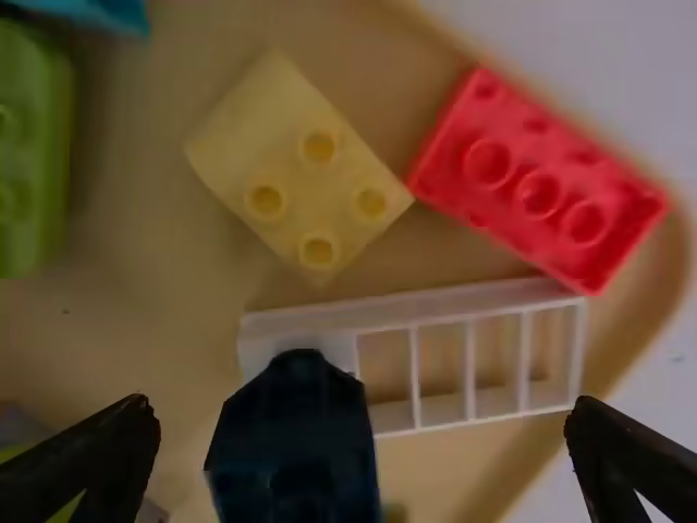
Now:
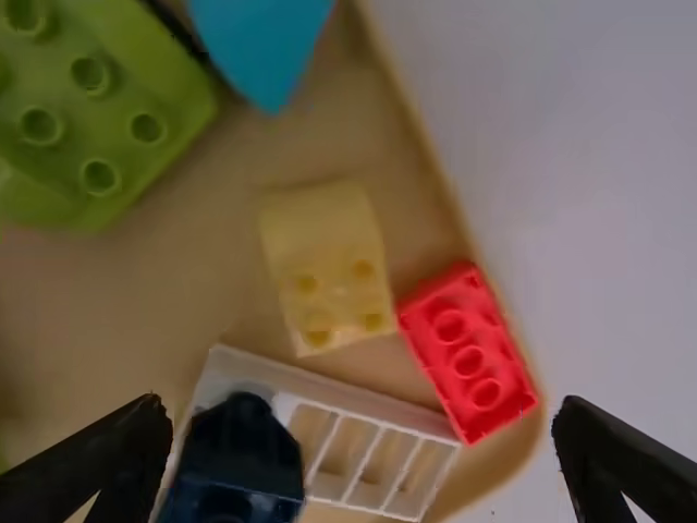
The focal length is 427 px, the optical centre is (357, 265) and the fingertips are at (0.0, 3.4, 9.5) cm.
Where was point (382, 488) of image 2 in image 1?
[512, 386]
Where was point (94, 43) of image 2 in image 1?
out of view
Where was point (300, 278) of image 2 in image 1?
[261, 198]
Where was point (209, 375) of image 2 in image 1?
[245, 350]
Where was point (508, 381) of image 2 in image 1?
[608, 195]
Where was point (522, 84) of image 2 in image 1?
out of view
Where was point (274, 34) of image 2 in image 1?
out of view
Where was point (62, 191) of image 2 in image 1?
out of view
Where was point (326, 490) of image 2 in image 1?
[444, 414]
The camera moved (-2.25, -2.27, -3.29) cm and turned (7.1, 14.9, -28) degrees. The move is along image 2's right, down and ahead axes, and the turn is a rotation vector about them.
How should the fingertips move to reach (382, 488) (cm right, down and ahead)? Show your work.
Same point in image 1: (512, 386)
Lens distortion: small
Corrected for the turn = (512, 386) rotated by (-7.1, -14.9, 28) degrees = (316, 471)
Shift in x = 316 - 382 = -66 px
Pixels from centre = 316 - 357 = -41 px
Depth = (focal length * move right - pixels from centre * move ahead) / shift = (427 * (-2.25) - (-41) * (-3.29)) / (-66) = (-960.75 - 134.89) / (-66) = -1095.64 / (-66) = 16.6 cm
Right of the camera = (x - centre x) * depth / focal length = (382 - 357) * 16.6 / 427 = 1.0 cm
Down from the camera = (y - centre y) * depth / focal length = (488 - 265) * 16.6 / 427 = 8.7 cm
From the fingertips = (right, down, depth) - fingertips = (1.0, 8.7, 16.6) - (0.0, 3.4, 9.5) = (1.0, 5.3, 7.1) cm
Between the fingers? no
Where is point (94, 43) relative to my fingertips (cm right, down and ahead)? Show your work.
Same point in image 1: out of view, so can't triangulate
Depth ~ 9.8 cm
Right of the camera ~ -6.1 cm
Down from the camera ~ -5.2 cm
From the fingertips = (right, down, depth) - fingertips = (-6.1, -5.2, 9.8) - (0.0, 3.4, 9.5) = (-6.1, -8.6, 0.3) cm
Between the fingers? no
